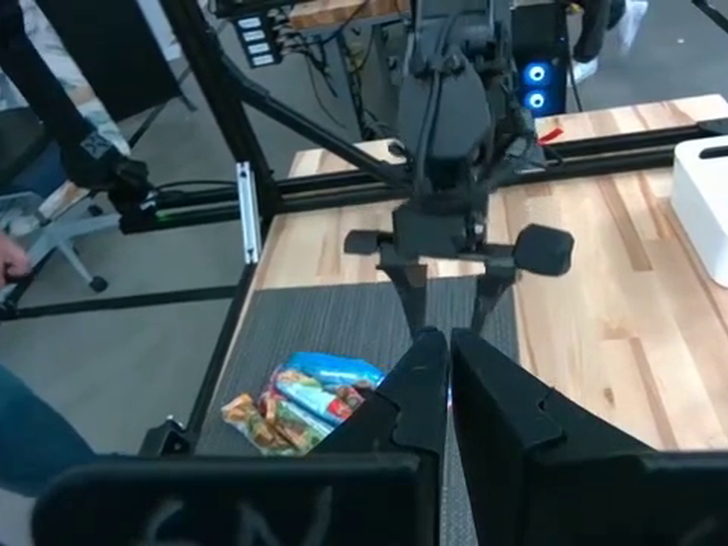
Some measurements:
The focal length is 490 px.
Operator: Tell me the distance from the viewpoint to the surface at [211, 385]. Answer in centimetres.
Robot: Somewhere near 61.6 centimetres.
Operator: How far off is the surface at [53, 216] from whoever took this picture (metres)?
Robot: About 2.350 metres.
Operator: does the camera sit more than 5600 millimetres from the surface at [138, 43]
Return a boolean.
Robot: False
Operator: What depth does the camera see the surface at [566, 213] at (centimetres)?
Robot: Roughly 67.8 centimetres.
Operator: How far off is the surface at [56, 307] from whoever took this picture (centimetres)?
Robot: The camera is 221.0 centimetres from the surface at [56, 307].
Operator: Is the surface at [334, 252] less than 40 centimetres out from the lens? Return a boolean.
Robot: False
